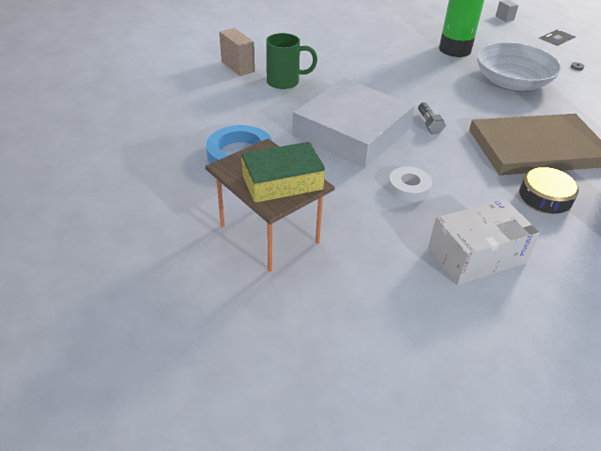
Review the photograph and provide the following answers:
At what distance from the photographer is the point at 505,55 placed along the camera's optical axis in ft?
4.117

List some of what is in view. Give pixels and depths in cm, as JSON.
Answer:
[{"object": "can", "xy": [548, 191], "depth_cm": 88.3}, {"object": "bowl", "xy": [517, 66], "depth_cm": 124.9}]

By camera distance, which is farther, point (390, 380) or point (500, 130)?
point (500, 130)

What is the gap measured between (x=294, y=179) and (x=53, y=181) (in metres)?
0.446

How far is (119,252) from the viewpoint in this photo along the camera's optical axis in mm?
806

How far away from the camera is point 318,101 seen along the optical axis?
40.63 inches

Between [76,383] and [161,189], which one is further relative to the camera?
[161,189]

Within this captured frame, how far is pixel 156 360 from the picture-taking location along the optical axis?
26.63 inches

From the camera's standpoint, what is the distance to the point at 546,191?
2.897ft

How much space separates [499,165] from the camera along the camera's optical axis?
963 mm

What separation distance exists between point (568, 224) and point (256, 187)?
0.510 m

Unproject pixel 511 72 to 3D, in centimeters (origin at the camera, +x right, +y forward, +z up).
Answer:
(46.6, 123.7, 33.7)

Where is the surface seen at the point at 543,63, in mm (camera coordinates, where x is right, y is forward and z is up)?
(531, 1223, 354)

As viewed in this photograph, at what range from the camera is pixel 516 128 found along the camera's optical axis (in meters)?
1.033

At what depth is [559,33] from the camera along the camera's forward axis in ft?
4.611

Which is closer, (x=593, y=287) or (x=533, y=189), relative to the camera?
(x=593, y=287)

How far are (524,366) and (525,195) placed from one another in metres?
0.324

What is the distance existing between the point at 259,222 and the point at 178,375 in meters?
0.282
